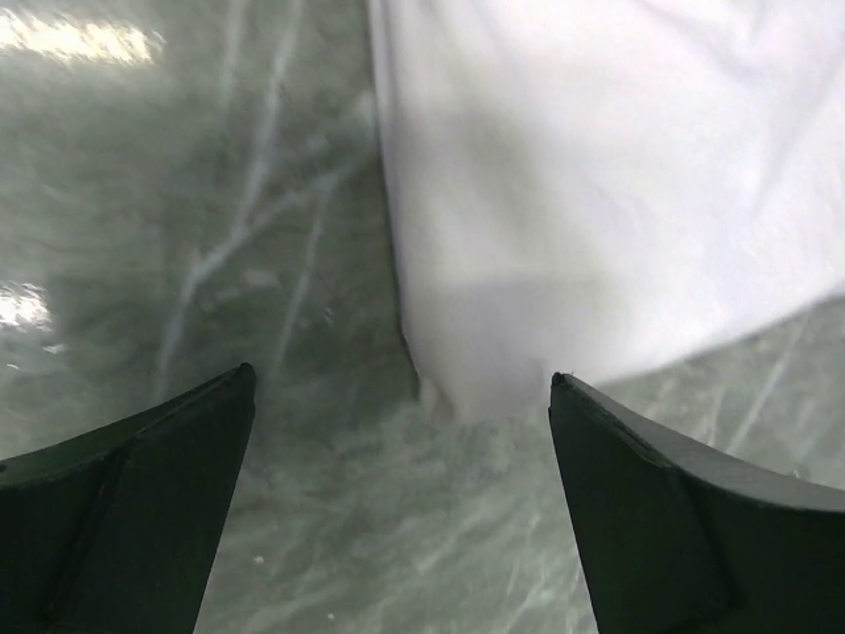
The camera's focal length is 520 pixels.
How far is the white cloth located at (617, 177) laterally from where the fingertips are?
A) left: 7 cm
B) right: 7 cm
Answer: B) right: 7 cm
